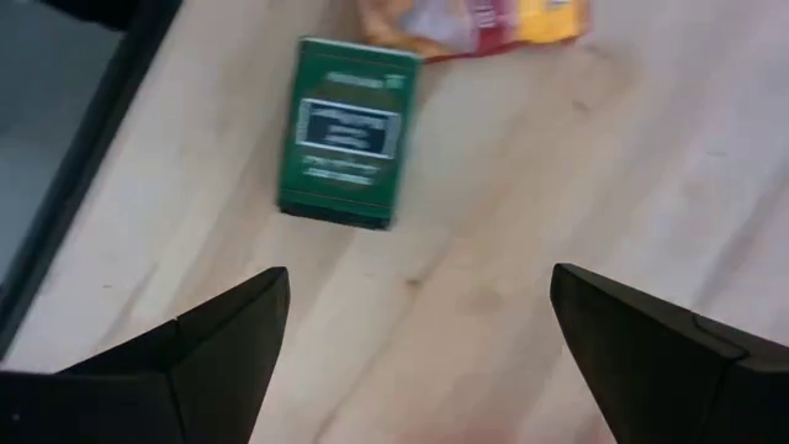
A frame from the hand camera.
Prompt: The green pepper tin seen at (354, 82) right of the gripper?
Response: No.

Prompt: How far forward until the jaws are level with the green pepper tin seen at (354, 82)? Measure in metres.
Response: Roughly 0.097 m ahead of the tips.

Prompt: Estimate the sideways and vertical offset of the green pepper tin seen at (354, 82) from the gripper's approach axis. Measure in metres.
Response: It's 0.028 m left and 0.050 m up in the gripper's frame.

